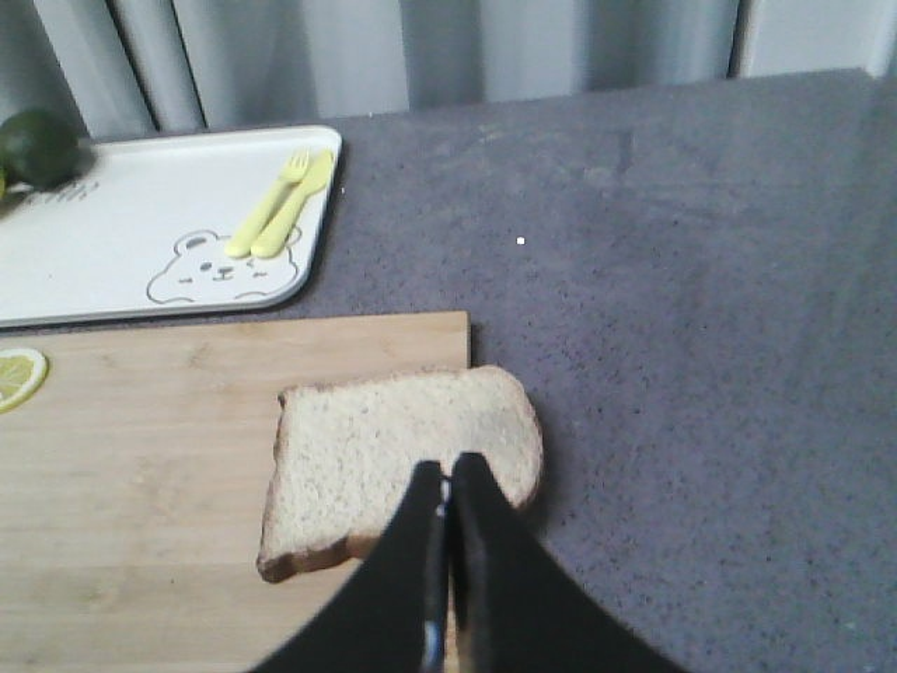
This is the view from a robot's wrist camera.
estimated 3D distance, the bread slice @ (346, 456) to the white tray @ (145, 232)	33.8 centimetres
